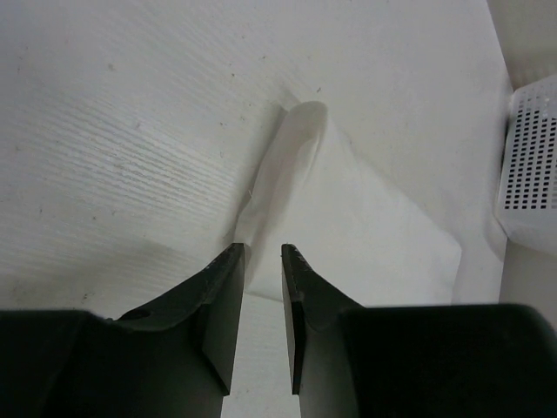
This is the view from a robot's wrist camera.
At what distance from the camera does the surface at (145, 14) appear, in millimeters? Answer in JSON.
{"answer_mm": 152}

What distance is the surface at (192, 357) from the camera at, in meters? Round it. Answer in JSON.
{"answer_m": 0.07}

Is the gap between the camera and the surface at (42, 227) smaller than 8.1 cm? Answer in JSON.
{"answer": false}

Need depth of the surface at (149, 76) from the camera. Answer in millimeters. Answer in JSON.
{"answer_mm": 155}

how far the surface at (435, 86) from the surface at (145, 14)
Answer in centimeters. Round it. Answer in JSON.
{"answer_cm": 35}

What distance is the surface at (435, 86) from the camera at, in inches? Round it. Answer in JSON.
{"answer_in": 16}

